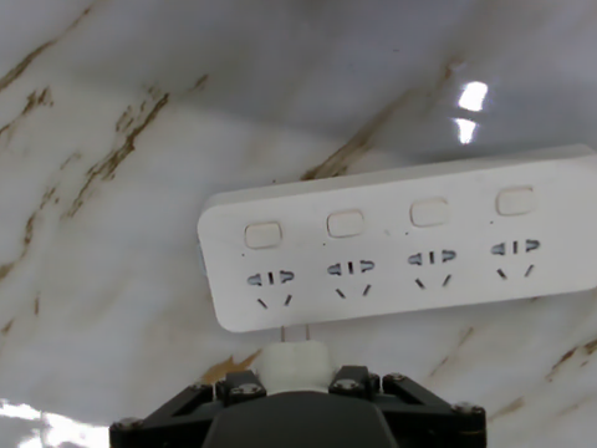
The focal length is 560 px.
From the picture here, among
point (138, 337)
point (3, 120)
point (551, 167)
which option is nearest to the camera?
point (551, 167)

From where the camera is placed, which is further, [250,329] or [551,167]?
[250,329]

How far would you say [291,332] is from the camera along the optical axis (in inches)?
13.37

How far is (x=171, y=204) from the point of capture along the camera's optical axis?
31.1 cm

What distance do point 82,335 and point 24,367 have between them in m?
0.045

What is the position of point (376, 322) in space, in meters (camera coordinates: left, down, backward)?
(-0.047, 0.060, -0.337)

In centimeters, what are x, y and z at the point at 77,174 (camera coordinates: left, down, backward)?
(11.9, -2.6, -30.6)

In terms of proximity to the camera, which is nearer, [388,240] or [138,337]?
[388,240]

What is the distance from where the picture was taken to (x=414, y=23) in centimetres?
27.8

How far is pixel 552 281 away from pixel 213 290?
0.587 feet

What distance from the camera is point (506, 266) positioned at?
291 mm

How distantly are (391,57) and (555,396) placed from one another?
0.236m

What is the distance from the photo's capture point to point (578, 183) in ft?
0.904

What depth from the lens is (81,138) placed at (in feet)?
0.980

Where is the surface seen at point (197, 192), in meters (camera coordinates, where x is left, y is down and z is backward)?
(0.056, -0.017, -0.309)

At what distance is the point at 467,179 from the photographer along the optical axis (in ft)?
0.902

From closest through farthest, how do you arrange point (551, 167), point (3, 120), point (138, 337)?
point (551, 167), point (3, 120), point (138, 337)

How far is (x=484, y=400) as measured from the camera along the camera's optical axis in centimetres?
35.6

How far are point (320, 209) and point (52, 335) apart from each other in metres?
0.185

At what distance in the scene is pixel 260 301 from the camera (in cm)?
30.0

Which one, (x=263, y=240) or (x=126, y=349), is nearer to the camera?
(x=263, y=240)

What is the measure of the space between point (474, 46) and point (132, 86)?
0.570 ft

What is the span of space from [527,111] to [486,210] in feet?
0.194
